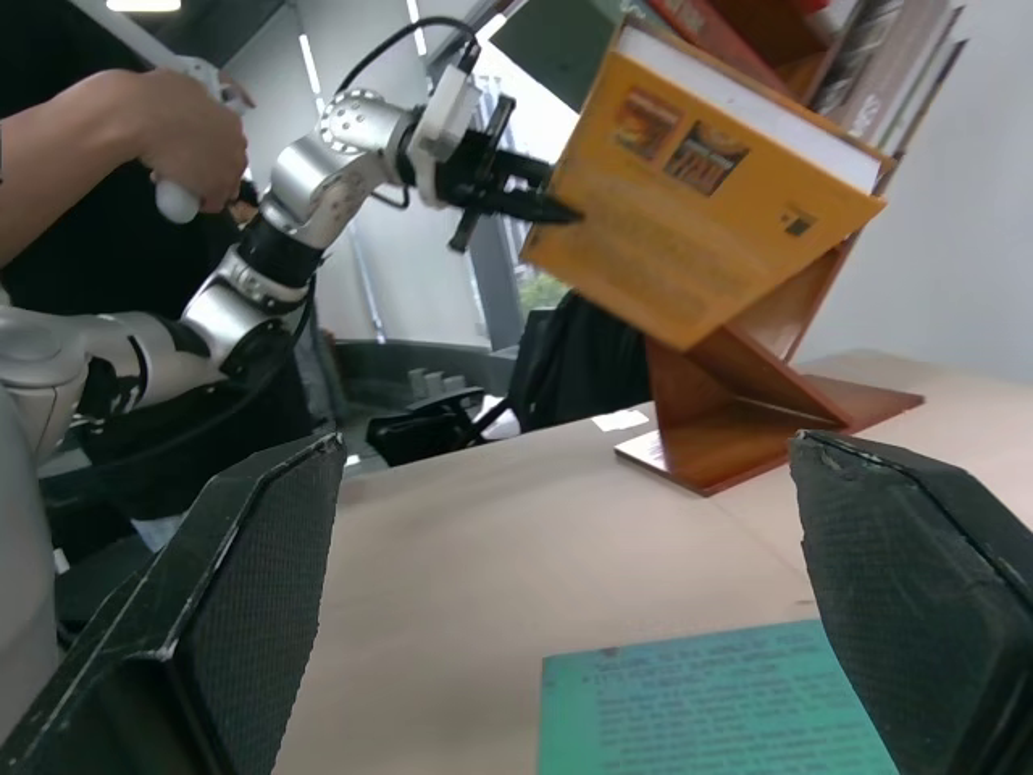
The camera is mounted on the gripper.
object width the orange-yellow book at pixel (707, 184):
17.1 cm
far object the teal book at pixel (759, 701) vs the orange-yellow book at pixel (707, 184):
the orange-yellow book
